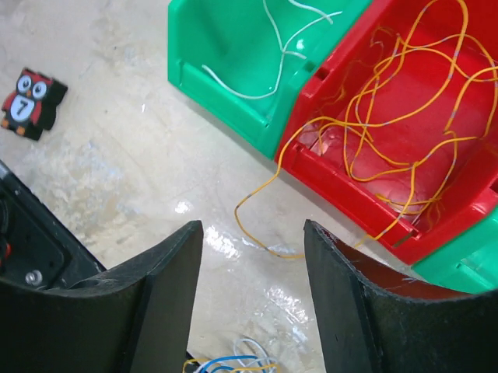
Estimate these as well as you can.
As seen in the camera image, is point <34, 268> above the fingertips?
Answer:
no
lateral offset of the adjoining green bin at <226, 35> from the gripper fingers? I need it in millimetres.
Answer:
25 millimetres to the left
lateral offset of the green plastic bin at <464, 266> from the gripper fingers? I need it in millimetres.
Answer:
125 millimetres to the right
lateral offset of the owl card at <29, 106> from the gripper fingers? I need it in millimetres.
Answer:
233 millimetres to the left
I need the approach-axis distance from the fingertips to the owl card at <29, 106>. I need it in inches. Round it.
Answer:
about 7 inches
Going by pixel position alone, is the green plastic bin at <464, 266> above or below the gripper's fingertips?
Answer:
below
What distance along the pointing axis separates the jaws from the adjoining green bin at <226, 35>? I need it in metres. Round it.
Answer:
about 0.20 metres
